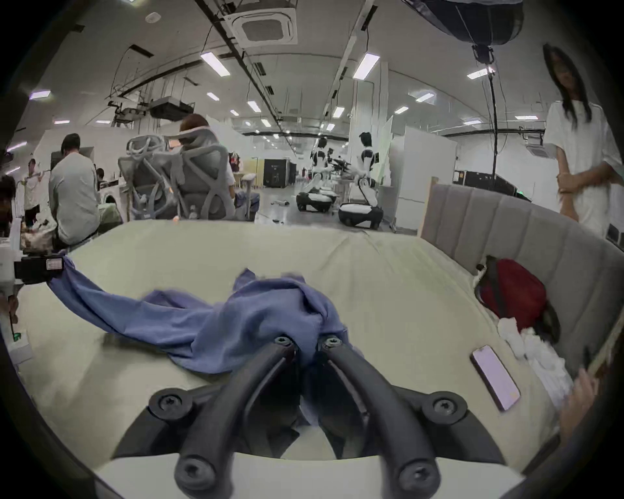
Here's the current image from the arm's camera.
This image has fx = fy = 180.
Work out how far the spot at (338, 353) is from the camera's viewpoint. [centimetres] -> The depth is 7.7 centimetres.
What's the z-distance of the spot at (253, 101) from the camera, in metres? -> The depth is 5.233 metres.
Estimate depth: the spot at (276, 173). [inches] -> It's roughly 261.9 inches from the lens.
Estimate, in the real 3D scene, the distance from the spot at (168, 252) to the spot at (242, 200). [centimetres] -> Around 84.6 centimetres.
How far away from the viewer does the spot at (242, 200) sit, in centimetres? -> Somewhere near 129.9 centimetres.
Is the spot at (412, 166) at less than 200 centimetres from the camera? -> no
